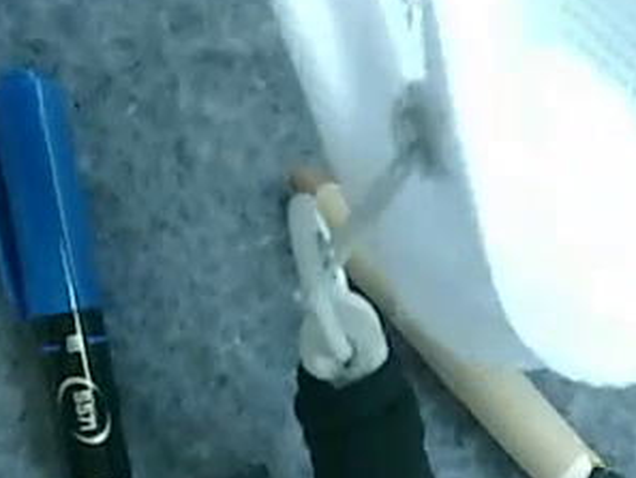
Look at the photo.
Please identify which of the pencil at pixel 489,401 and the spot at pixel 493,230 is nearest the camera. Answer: The spot at pixel 493,230.
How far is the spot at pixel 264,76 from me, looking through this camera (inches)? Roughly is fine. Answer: Around 7 inches.
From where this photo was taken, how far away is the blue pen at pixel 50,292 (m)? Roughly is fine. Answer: Around 0.15 meters.
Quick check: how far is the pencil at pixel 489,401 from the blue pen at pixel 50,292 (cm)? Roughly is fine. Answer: Around 7 centimeters.
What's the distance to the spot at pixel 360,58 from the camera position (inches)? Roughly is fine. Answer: Around 5 inches.
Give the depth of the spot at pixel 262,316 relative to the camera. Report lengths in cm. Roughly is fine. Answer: Around 17 centimeters.
